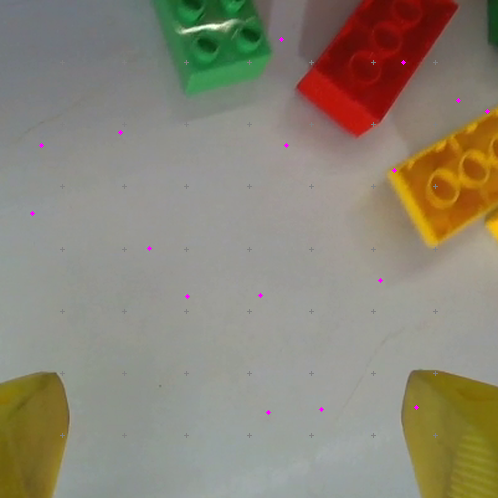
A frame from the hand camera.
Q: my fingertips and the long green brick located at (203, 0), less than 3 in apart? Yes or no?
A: no
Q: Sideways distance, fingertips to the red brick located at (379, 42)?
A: right by 2.2 in
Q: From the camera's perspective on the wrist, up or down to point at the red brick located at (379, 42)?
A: up
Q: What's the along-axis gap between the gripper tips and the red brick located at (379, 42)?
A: 4.9 in
